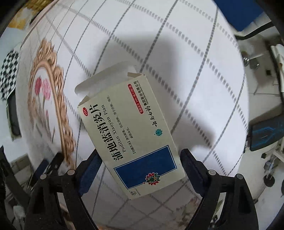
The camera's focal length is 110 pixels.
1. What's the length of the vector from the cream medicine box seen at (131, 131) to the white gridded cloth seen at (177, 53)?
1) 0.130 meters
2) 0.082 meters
2)
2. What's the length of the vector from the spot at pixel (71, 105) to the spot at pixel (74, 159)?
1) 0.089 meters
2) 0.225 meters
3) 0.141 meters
1)
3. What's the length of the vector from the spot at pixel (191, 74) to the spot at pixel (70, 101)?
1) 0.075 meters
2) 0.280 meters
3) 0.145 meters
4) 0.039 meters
3)
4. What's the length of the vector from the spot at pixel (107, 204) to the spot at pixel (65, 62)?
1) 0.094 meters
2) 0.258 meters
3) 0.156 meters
2)
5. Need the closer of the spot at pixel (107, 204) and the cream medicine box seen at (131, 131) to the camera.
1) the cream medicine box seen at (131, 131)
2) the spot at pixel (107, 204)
1)
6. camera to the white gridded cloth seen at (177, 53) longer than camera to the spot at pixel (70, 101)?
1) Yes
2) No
2)
